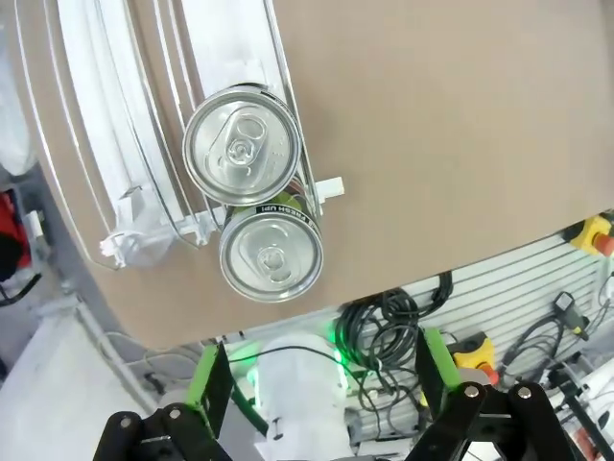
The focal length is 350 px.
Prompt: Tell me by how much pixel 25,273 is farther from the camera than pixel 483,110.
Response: Pixel 25,273 sits 75.6 centimeters further back.

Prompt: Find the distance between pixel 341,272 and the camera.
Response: Its depth is about 36.4 centimeters.

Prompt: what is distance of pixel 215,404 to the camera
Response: The camera is 11.6 centimeters from pixel 215,404.

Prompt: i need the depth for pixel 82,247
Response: Roughly 31.1 centimeters from the viewpoint.

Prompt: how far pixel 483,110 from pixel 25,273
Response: About 155.3 centimeters.

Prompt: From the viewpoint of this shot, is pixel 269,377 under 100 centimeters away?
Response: yes

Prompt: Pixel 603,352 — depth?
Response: Estimated at 71.7 centimeters.

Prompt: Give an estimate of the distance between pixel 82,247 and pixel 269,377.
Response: 33.9 centimeters

